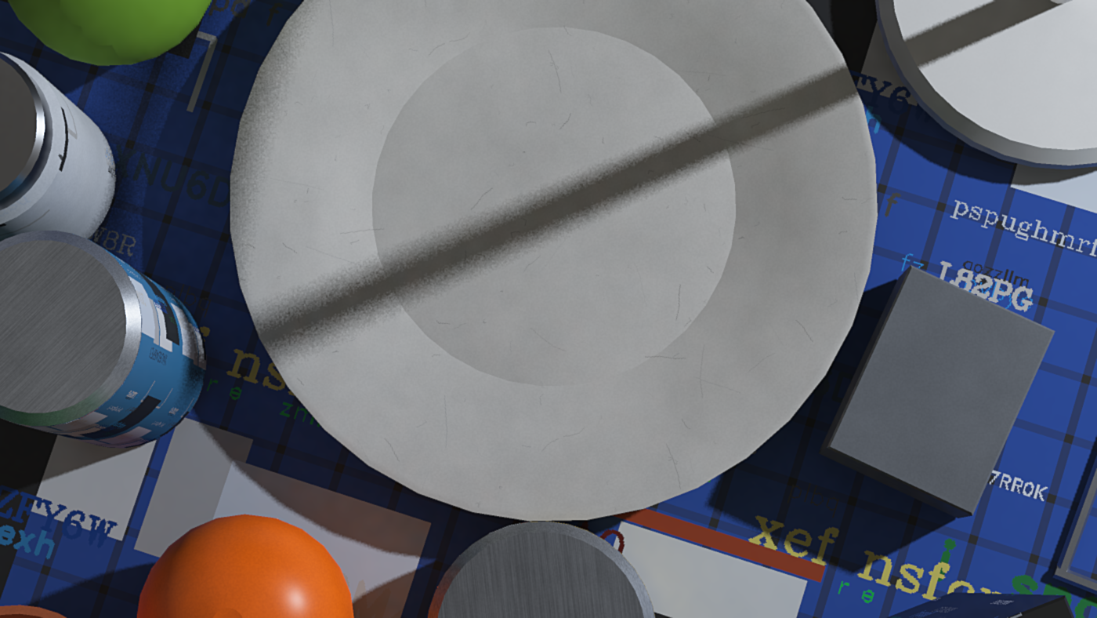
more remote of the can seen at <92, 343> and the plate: The plate
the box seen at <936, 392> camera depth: 0.77 m
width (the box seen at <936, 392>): 0.06 m
